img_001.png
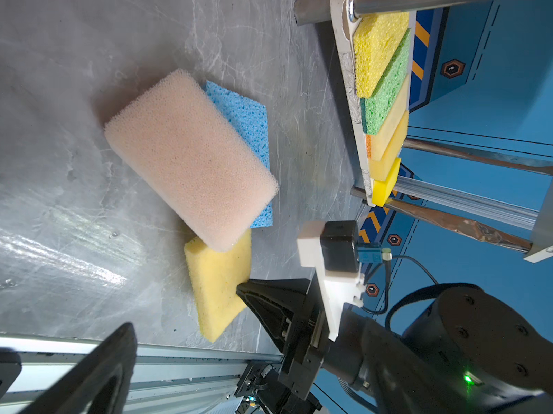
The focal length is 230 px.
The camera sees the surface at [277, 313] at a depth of 0.246 m.
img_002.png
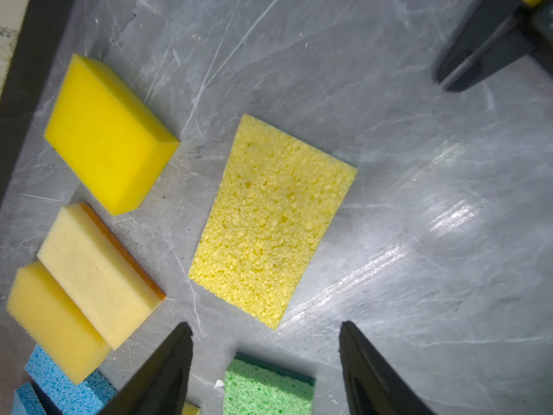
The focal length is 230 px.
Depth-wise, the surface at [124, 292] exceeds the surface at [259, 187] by 0.044 m.
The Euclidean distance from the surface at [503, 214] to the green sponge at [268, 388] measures 0.190 m.
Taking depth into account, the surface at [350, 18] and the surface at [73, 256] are 0.275 m apart.
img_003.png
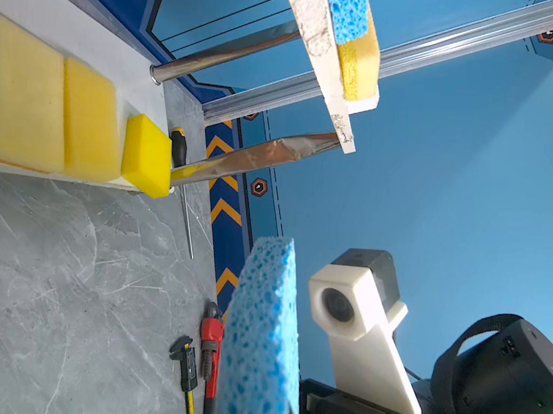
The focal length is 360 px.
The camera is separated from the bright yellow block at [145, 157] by 0.447 m.
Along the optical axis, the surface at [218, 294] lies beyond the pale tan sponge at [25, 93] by 0.563 m.
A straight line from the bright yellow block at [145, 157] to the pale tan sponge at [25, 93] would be 0.164 m long.
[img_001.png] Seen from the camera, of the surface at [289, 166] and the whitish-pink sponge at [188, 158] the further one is the surface at [289, 166].
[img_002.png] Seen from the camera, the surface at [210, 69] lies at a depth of 0.156 m.
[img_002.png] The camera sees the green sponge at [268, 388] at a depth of 0.184 m.
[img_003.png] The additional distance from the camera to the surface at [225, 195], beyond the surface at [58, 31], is 0.549 m.
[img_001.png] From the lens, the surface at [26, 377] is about 0.157 m away.
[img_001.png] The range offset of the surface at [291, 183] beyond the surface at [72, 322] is 0.208 m.
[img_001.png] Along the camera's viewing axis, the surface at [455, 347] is 0.154 m out.
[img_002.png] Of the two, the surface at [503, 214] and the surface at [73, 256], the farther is the surface at [73, 256].
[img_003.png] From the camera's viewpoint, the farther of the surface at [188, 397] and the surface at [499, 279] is the surface at [499, 279].
